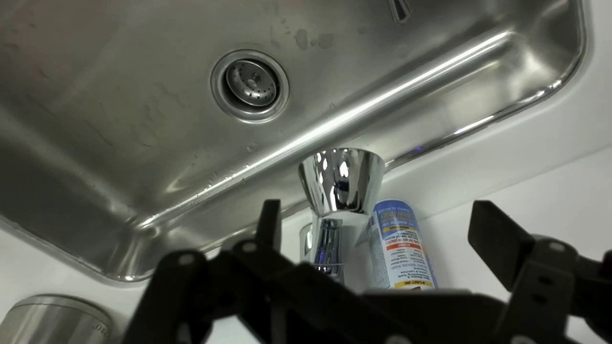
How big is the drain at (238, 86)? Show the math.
Real size ≈ 11.3 cm
Edge pixels: (211, 86), (288, 86)
Size in pixels = 288 - 211 = 77 px
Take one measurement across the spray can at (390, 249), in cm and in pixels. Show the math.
Real size ≈ 6.3 cm
Edge pixels: (371, 256), (420, 240)
Size in pixels = √((420 - 371)² + (256 - 240)²) = 52 px
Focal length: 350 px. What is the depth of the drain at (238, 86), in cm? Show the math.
Depth = focal length × real size / size in pixels = 350 × 11.3 / 77 = 51.4 cm
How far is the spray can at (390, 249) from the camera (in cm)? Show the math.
Depth = focal length × real size / size in pixels = 350 × 6.3 / 52 = 42.4 cm
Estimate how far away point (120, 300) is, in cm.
61.2
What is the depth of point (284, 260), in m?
0.105
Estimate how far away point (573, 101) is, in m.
0.373
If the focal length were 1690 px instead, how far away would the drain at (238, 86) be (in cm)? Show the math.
Depth = focal length × real size / size in pixels = 1690 × 11.3 / 77 = 248.0 cm
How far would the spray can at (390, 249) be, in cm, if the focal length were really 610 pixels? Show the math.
Depth = focal length × real size / size in pixels = 610 × 6.3 / 52 = 73.9 cm
